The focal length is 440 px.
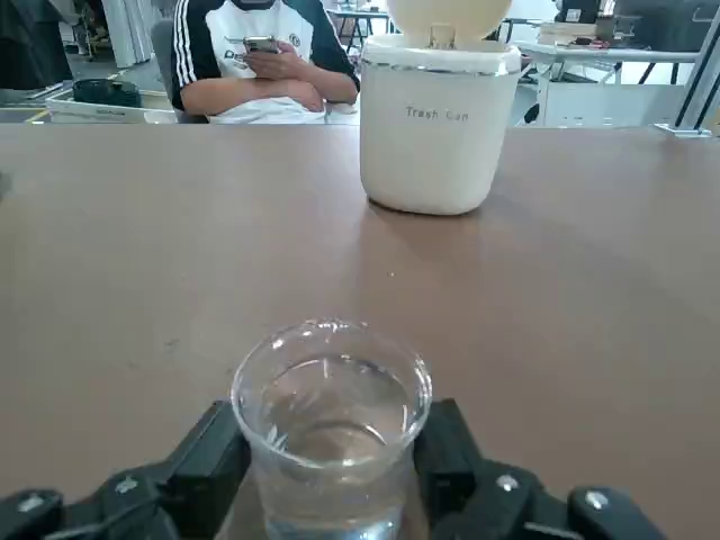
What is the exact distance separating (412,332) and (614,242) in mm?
223

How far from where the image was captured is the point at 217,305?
0.272 metres

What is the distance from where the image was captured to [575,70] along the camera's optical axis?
4.075 m

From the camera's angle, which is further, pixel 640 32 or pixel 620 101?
pixel 620 101

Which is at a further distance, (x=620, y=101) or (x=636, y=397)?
(x=620, y=101)

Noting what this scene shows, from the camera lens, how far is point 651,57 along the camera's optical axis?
2024 millimetres

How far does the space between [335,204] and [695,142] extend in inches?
24.02

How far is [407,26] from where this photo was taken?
407mm

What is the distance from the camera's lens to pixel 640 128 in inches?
28.38

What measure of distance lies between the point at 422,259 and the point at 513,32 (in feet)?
17.762

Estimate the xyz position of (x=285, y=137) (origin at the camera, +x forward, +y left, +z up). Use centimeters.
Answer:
(58.2, 10.5, 18.4)

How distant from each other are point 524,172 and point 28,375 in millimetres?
492

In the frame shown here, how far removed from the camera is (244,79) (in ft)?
3.728

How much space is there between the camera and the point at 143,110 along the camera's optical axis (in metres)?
1.409

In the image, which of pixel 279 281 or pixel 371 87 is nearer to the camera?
pixel 279 281

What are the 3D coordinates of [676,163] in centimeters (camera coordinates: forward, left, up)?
(56.4, -41.0, 14.5)

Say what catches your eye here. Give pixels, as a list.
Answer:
- measuring cup [332,422]

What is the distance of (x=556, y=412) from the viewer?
21.2cm
